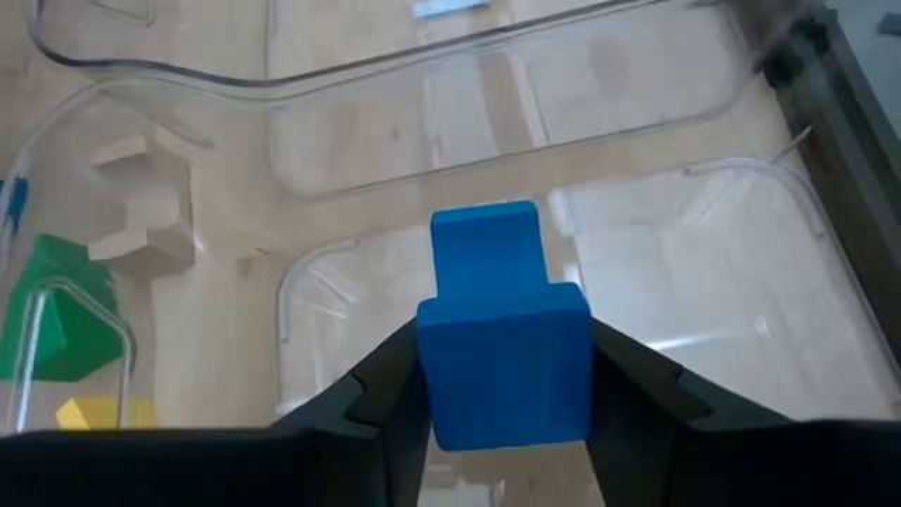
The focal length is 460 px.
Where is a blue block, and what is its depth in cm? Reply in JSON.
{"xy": [504, 321], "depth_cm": 7.9}
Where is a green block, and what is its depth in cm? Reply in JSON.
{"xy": [79, 344], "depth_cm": 19.0}
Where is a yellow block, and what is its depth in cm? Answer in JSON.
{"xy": [86, 413], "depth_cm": 17.3}
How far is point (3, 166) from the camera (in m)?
0.256
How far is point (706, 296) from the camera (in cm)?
17.3
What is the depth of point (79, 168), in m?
0.247
